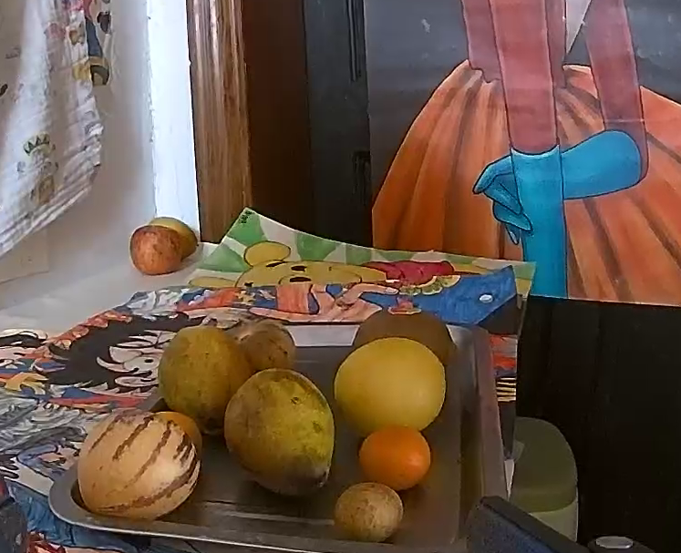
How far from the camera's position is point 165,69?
0.854 meters

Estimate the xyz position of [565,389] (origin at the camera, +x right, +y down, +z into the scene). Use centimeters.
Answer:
(35.5, 16.9, 101.6)

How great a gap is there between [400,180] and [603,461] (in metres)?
0.551

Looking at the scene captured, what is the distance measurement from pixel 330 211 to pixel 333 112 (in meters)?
0.155

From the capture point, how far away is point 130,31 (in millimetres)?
818

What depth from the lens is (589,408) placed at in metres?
1.011

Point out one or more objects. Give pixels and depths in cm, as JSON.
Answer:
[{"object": "small tan fruit", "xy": [369, 510], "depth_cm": 25.7}, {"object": "orange dress", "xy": [568, 76], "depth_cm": 91.5}, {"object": "metal tray", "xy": [468, 440], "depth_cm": 34.4}, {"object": "striped tan melon-like fruit", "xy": [139, 465], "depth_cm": 26.3}, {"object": "round yellow fruit", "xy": [390, 385], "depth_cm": 34.0}]

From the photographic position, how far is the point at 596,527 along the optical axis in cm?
104.7

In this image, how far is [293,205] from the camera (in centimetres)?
100.0

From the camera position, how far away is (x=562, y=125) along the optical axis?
3.058ft

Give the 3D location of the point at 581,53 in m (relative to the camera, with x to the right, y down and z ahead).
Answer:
(0.350, -0.321, 0.901)

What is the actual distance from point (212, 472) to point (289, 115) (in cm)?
72.8

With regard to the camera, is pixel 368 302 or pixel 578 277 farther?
pixel 578 277

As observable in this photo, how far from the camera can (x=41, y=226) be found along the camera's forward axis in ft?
2.147

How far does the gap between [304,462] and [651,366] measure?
2.765ft

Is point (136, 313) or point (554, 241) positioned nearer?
point (136, 313)

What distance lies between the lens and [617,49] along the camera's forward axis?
0.884 meters

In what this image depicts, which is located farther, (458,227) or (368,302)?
(458,227)
